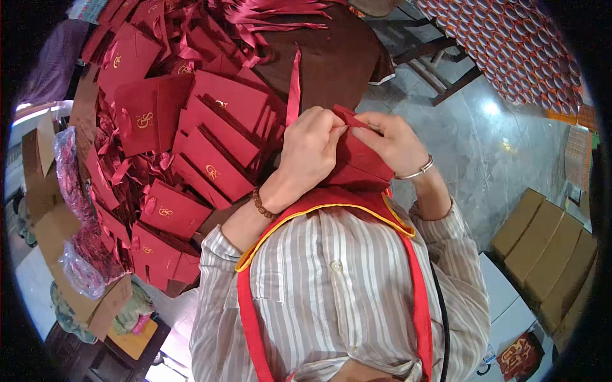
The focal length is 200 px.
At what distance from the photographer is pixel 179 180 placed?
1.117ft

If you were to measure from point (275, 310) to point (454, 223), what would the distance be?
27.0 centimetres

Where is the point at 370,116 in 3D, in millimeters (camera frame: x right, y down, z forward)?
(78, -95, 219)

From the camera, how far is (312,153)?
0.672 feet

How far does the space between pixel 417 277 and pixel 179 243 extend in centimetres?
47.1

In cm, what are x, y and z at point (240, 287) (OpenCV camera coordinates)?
(-7.1, 10.1, 18.4)

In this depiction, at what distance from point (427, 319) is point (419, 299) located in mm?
23

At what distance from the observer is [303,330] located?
0.436 ft

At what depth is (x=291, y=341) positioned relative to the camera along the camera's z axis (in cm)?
13.2

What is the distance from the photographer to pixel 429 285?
157mm

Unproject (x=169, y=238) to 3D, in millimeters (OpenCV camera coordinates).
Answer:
(-328, 108, 380)

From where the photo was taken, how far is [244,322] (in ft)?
0.507

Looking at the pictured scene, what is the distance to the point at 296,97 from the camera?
298 millimetres

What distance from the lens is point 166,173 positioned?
1.086ft

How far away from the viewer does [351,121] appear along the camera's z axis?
236 millimetres
